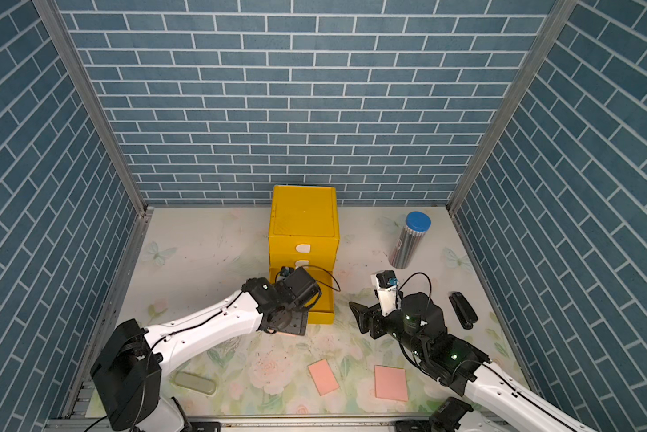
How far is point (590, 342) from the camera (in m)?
0.716
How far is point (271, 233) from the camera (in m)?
0.870
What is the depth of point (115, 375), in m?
0.453
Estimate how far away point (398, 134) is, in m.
1.039
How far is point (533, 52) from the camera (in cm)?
84.0
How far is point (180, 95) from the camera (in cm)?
94.0
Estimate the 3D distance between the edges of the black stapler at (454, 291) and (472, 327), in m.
0.109
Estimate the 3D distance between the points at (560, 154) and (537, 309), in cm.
39.9
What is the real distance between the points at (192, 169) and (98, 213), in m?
0.326
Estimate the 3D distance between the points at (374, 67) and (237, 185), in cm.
58.8
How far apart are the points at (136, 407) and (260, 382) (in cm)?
44.9
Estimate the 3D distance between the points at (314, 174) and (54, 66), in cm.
78.6
